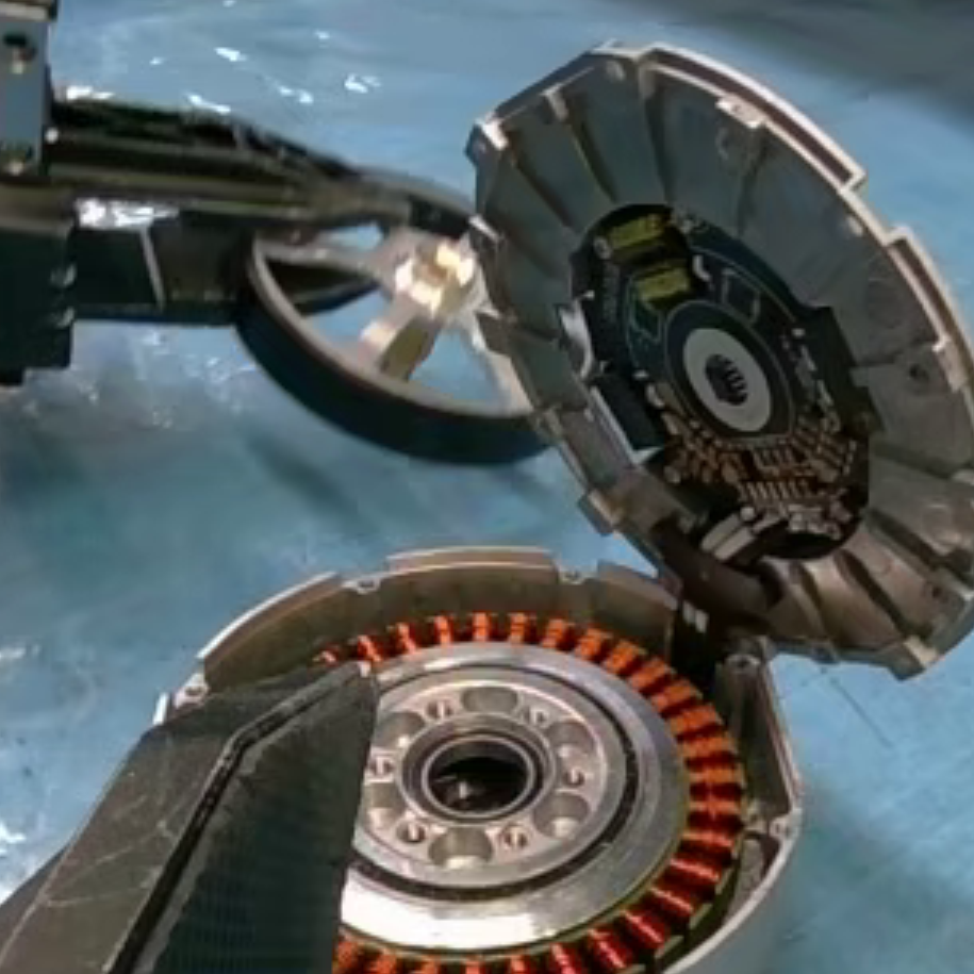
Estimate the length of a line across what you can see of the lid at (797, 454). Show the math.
Real size ≈ 8.8 cm
Edge pixels: (577, 63), (918, 669)
Size in the image = √((918 - 577)² + (669 - 63)²) = 695 px
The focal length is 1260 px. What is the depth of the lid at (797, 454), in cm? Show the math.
Depth = focal length × real size / size in the image = 1260 × 8.8 / 695 = 16.0 cm
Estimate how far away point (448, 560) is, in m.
0.213
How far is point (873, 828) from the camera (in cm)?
21.4
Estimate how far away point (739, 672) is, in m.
0.197
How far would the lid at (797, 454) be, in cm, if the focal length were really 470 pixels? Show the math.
Depth = focal length × real size / size in the image = 470 × 8.8 / 695 = 6.0 cm
